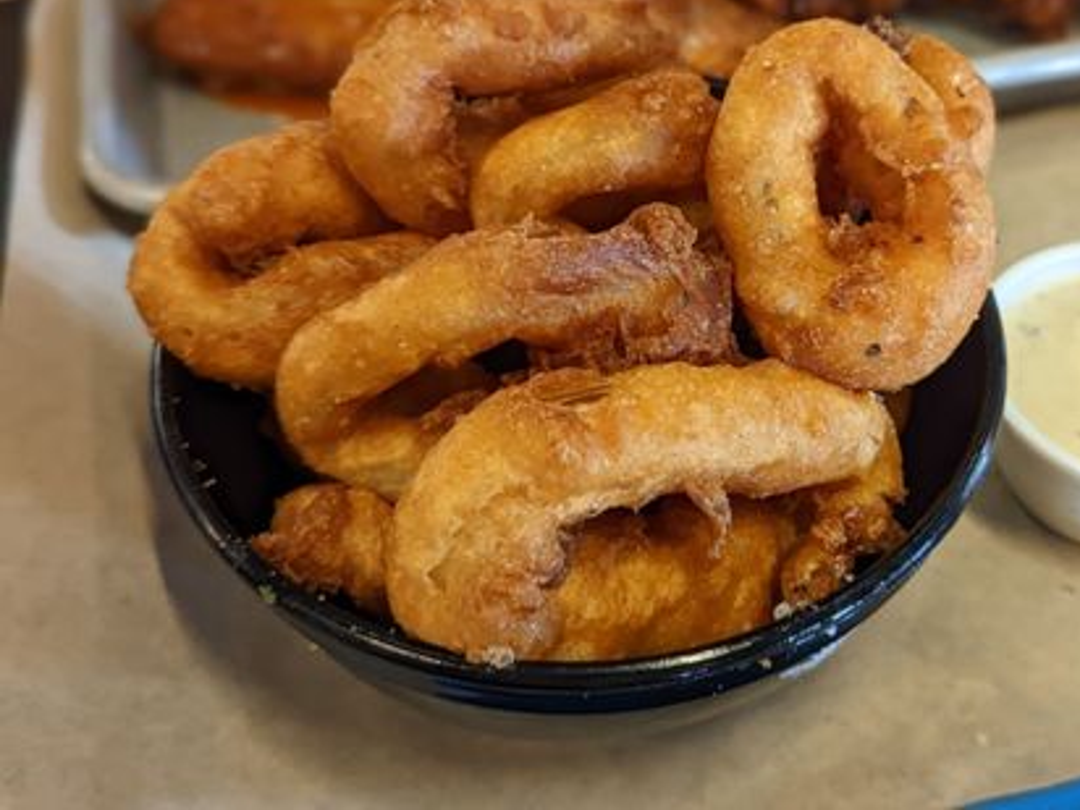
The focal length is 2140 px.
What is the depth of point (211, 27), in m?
0.592
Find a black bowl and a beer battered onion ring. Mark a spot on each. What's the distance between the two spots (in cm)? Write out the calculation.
Black bowl: pixel (410, 667), depth ≈ 35.9 cm
Beer battered onion ring: pixel (593, 470), depth ≈ 35.5 cm
Gap in the image plane ≈ 4.6 cm
Depth gap = 35.9 - 35.5 = 0.4 cm
Total distance = sqrt(gap in the image plane^2 + depth gap^2) = sqrt(4.6^2 + 0.4^2) = 4.6 cm
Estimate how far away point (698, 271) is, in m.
0.382
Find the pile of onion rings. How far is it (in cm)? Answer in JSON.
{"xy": [585, 313], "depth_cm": 37.6}
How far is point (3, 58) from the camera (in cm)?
60.0
